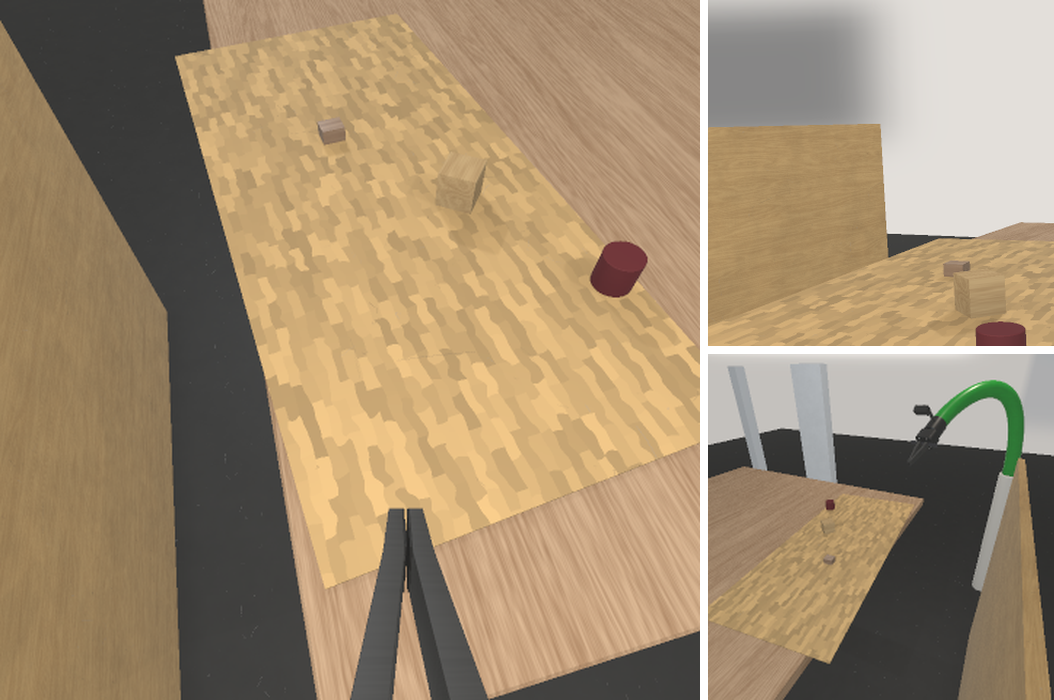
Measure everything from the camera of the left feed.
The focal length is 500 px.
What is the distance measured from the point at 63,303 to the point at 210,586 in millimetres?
574

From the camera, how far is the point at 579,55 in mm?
620

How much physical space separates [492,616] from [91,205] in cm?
100.2

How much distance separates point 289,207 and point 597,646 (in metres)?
0.413

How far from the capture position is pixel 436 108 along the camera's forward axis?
1.858ft

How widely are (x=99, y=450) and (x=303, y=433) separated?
561 mm

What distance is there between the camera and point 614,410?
342mm

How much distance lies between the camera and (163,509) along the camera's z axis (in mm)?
985

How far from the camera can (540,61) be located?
2.024ft

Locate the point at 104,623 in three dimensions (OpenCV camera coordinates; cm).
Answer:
(-32.2, 36.0, 67.6)

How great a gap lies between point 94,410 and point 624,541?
29.39 inches

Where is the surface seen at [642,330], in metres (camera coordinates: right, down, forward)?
(0.225, -0.015, 0.379)

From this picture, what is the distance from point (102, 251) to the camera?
98.7 centimetres

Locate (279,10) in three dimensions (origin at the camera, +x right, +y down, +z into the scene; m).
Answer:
(-0.102, -0.491, 0.734)

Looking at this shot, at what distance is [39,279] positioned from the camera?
0.719 metres

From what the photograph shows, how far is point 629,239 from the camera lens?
436mm

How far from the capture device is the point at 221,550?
3.273 ft
